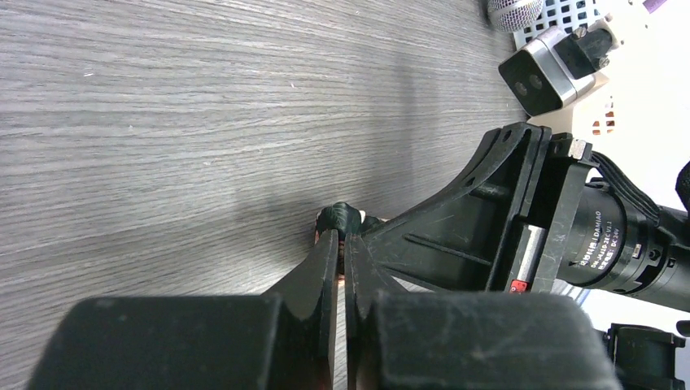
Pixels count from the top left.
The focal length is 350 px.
The camera is separated from point (182, 218) by 15.1 centimetres.
The estimated depth of point (154, 192) from the camera is 14.3 centimetres.
The distance from the camera to point (118, 96) exceeds that to point (253, 331) by 9.6 centimetres.
Point (58, 266) sits 12.2 centimetres from the camera.
Of the two, point (87, 27) and point (314, 176), the one nearest the camera is point (87, 27).
